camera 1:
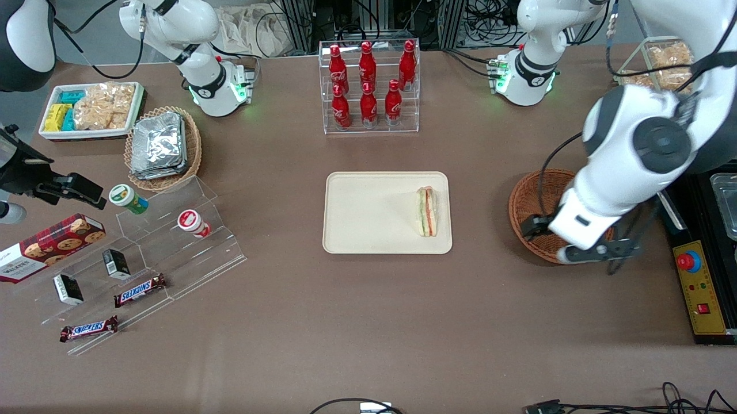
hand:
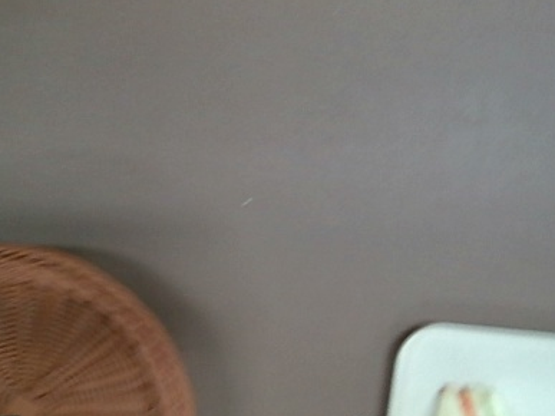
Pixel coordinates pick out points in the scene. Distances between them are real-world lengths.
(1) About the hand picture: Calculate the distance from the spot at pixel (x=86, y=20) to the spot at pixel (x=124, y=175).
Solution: about 12.6 centimeters
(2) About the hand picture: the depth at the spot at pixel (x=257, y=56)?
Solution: about 45.2 centimeters
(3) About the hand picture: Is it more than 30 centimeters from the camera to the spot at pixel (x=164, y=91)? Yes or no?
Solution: yes
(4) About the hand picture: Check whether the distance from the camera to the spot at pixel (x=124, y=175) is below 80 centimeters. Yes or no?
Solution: yes
